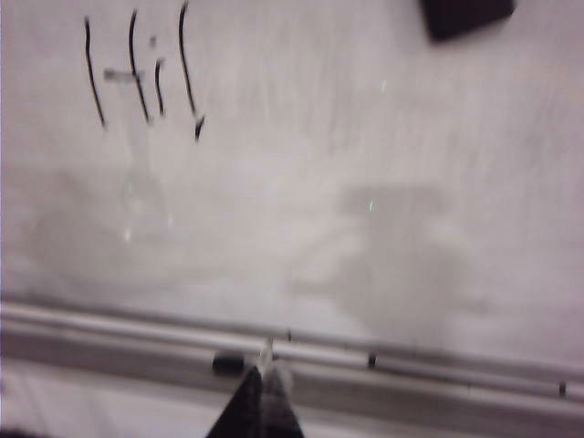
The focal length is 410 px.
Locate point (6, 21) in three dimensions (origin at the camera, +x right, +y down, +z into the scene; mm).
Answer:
(-240, -162, 341)

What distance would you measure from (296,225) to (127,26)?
0.215 metres

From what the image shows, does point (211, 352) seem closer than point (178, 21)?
No

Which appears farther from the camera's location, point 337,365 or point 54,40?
point 337,365

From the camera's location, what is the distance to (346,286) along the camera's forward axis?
1.375 ft

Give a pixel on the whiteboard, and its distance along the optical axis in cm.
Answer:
(365,182), 35.2 cm

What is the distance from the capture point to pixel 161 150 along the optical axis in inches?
14.87

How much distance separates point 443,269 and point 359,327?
11.6cm

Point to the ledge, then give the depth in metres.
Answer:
(411, 374), 0.445 metres

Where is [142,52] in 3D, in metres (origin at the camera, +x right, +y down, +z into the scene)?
(-0.123, -0.131, 0.332)

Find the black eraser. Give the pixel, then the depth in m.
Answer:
[465, 14], 0.270 m

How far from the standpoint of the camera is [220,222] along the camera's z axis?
40.8 cm

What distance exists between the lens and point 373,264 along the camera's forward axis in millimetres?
397

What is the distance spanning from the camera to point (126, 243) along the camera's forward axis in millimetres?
452

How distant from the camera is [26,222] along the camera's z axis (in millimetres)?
465

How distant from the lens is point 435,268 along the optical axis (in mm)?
385

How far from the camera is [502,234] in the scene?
0.351m

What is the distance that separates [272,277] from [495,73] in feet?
0.896

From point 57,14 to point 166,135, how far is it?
12.2cm
